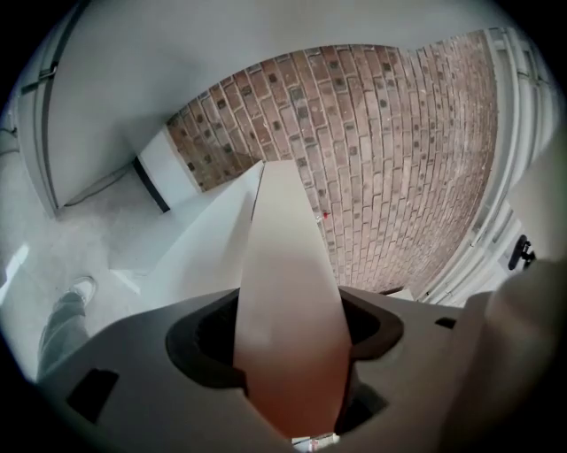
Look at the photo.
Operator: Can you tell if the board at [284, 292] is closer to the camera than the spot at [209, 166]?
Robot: Yes
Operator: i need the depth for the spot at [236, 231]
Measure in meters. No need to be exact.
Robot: Approximately 0.28m.
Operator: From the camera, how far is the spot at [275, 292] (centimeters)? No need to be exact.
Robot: 10cm, roughly.
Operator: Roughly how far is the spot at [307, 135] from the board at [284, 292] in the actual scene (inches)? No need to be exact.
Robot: About 23in apart.
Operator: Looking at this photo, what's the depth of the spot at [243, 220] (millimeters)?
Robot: The spot at [243, 220] sits about 309mm away.
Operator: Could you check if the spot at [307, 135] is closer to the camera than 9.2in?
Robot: No
